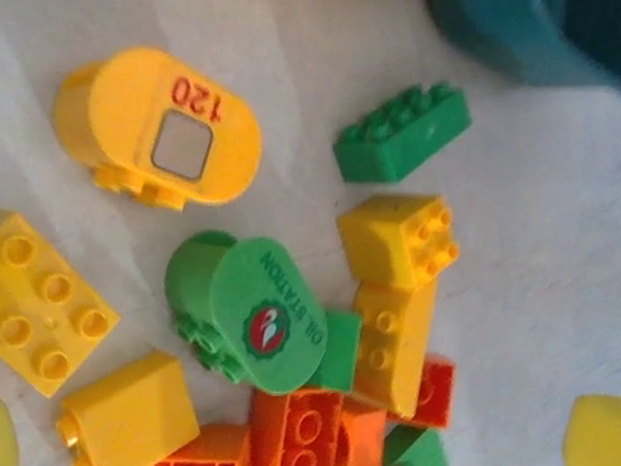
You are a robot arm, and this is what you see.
[request] Based on the image, is the yellow lego brick at pixel (119, 425) less than 7.1 cm across? Reply YES or NO.
[reply] YES
[request] Considering only horizontal position, should the yellow lego brick at pixel (119, 425) be moved right or left to be centred in the frame?
[reply] right
